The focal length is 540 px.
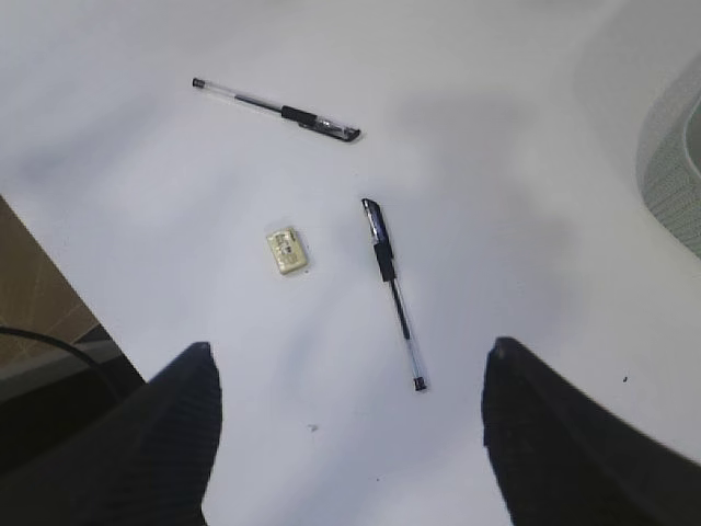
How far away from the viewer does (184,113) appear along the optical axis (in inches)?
18.16

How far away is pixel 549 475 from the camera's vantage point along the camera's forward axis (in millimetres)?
86

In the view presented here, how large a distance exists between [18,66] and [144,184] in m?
0.17

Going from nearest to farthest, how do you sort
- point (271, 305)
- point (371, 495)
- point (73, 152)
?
point (371, 495) → point (271, 305) → point (73, 152)

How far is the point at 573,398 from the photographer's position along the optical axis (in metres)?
0.09

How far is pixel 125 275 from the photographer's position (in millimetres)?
425

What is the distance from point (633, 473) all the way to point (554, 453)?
1.5 centimetres

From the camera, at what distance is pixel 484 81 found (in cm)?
45.1

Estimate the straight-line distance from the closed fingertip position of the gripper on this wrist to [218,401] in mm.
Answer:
30

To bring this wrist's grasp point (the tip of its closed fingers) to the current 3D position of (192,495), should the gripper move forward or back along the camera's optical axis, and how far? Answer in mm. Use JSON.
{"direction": "back", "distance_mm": 20}

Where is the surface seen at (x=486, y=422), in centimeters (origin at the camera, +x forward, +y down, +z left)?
(11.6, 3.9, -2.9)

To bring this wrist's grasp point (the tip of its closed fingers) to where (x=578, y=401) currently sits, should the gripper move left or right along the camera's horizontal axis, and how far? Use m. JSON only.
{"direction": "right", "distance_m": 0.038}

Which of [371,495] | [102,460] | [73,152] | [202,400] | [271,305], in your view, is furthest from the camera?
[73,152]

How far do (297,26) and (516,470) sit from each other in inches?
17.74

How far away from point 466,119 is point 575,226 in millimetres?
121

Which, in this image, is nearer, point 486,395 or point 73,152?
point 486,395

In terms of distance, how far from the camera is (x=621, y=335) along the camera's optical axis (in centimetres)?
39.1

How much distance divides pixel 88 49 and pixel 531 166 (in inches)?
15.72

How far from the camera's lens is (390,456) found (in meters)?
0.38

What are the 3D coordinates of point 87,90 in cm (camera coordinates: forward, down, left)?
(47.4, -13.2, 23.2)

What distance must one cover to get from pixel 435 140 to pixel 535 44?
0.12m

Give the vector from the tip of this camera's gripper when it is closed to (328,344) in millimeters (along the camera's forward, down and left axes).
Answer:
(280, 51, 17)

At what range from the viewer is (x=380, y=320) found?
15.89 inches

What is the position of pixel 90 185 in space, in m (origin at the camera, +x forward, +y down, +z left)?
(0.448, -0.046, 0.217)

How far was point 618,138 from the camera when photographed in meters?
0.43

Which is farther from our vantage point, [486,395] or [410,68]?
[410,68]
